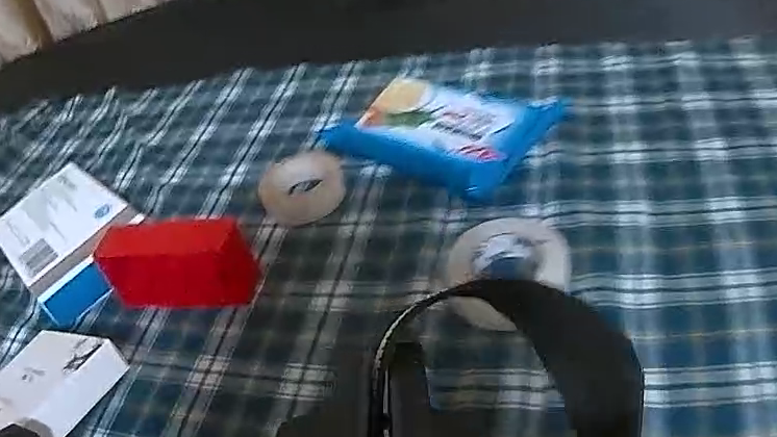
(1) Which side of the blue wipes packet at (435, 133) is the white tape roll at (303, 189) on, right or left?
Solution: left
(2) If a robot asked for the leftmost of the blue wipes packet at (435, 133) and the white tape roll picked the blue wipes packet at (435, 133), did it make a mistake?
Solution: yes
